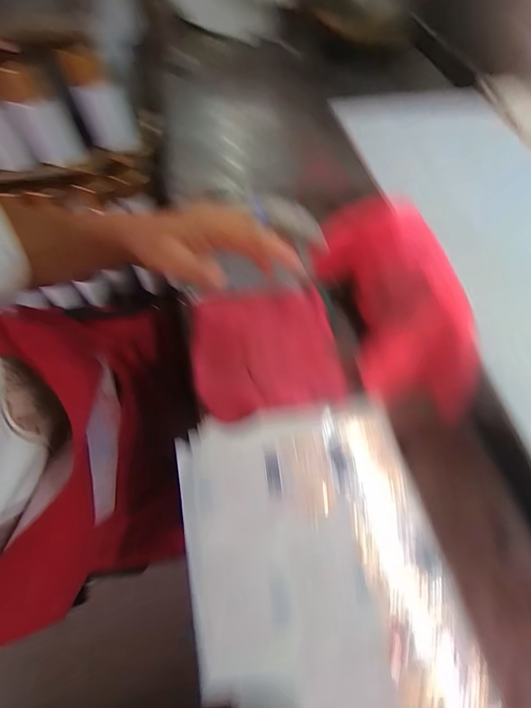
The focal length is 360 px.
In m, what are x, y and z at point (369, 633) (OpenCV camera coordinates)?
(0.091, 0.244, 0.310)

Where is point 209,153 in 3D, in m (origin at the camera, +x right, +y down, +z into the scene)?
(-0.116, -0.412, 0.731)

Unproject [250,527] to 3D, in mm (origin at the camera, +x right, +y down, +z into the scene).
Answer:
(-14, 171, 351)

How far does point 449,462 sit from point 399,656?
0.175 m

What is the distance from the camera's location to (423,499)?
1.202 feet

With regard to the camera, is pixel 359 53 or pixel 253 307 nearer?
pixel 253 307

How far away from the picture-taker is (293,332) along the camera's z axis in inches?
16.09

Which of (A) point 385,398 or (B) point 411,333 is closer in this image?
(B) point 411,333

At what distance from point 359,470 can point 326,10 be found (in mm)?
1139

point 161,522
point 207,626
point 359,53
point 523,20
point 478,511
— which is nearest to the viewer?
point 207,626

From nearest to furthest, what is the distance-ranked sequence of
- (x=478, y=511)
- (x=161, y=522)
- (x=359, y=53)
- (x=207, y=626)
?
(x=207, y=626) < (x=478, y=511) < (x=161, y=522) < (x=359, y=53)

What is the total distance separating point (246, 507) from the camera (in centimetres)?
35.7

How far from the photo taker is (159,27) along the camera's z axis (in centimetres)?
101.0

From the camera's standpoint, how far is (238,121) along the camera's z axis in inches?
31.52

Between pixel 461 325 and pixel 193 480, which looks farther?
pixel 193 480

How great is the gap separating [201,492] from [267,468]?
0.071 meters

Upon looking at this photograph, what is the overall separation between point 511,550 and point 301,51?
4.178 ft

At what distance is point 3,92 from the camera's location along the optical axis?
545 mm

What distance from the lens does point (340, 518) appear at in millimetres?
356

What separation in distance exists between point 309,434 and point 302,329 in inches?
4.62

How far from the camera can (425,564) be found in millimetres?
336

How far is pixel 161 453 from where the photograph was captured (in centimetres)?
50.8

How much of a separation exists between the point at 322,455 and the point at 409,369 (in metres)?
0.128
